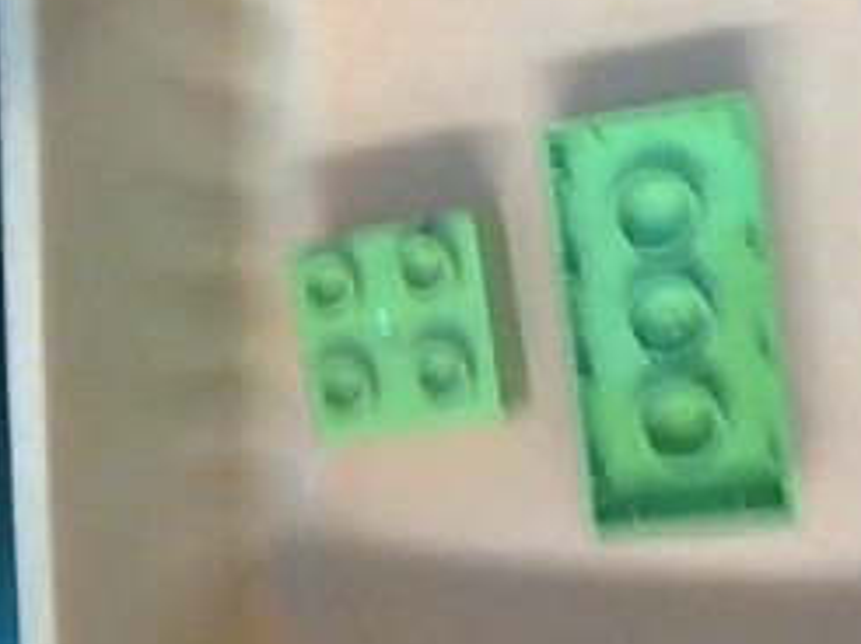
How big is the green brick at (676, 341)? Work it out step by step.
Real span ~ 6.3 cm
Edges: (647, 108), (698, 518)
Apparent span = sqrt((698 - 647)**2 + (518 - 108)**2) = 413 px
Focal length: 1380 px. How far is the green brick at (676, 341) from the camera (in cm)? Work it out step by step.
Depth = focal length * real span / apparent span = 1380 * 6.3 / 413 = 21.1 cm
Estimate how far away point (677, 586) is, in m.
0.224
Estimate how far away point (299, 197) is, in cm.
23.3
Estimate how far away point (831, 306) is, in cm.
21.1
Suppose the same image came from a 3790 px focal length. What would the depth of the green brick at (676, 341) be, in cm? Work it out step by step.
Depth = focal length * real span / apparent span = 3790 * 6.3 / 413 = 57.8 cm
